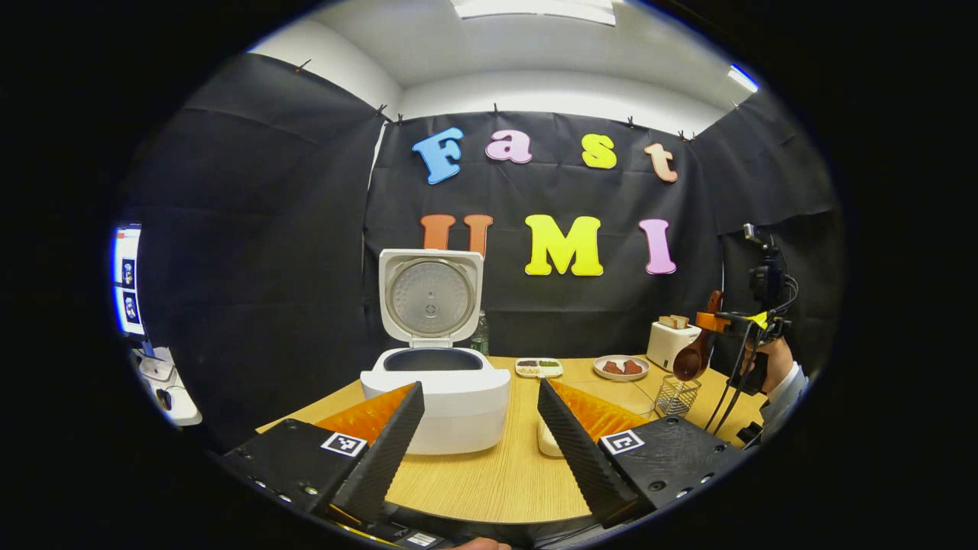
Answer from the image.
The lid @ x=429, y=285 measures 22.2 centimeters across.
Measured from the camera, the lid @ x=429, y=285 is 51.1 centimeters away.
